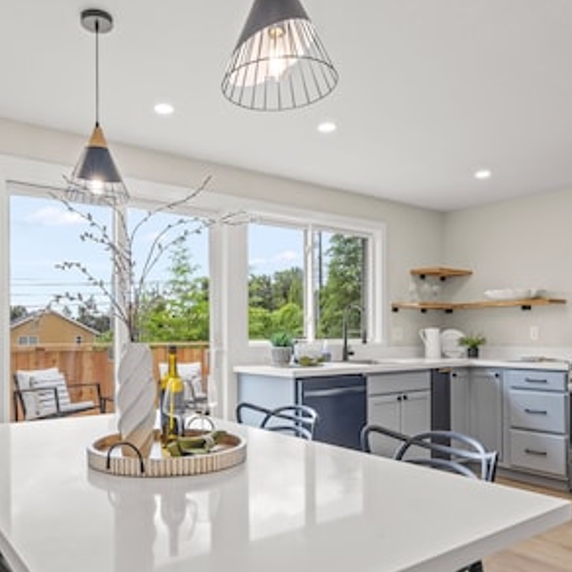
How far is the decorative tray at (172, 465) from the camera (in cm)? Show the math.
Endpoints: (86, 457), (246, 451)
True size ~ 38.6 cm
Size in pixels = sqrt((246 - 86)**2 + (457 - 451)**2) = 160 px
Focal length ~ 560 px
Depth = focal length * true size / size in pixels = 560 * 38.6 / 160 = 135.1 cm
